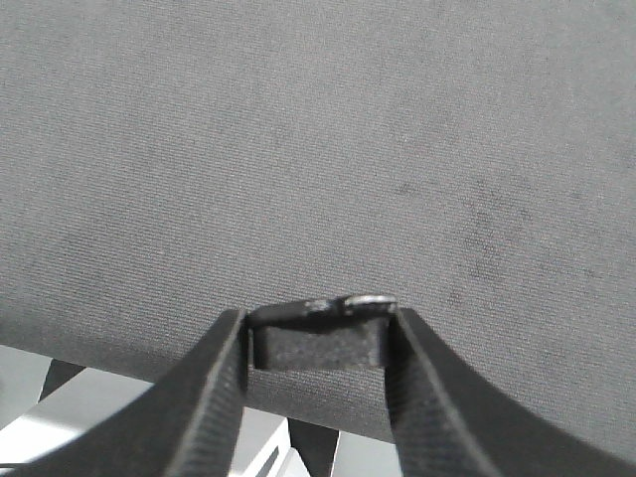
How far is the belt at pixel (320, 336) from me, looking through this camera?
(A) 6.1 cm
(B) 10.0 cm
(B) 10.0 cm
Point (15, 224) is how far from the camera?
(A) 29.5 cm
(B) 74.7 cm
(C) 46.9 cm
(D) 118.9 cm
(A) 29.5 cm
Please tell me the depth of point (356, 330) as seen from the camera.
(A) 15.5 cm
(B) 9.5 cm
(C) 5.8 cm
(B) 9.5 cm
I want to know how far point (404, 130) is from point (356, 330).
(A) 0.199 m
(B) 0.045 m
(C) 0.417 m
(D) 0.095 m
(A) 0.199 m
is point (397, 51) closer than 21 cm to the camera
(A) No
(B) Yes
(A) No
